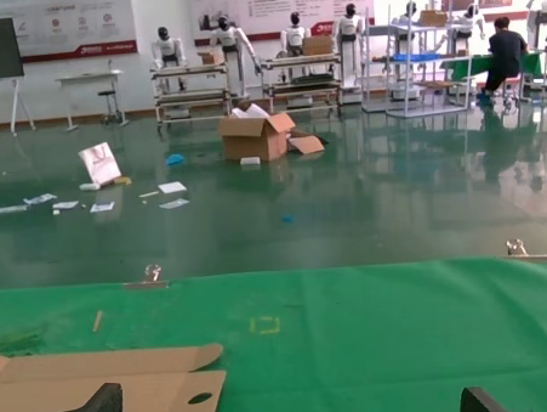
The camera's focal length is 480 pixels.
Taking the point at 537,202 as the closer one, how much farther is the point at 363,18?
It's 3.18 metres deeper.

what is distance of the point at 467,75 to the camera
About 5.92 metres.

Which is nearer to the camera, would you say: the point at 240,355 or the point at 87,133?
Should be the point at 240,355.

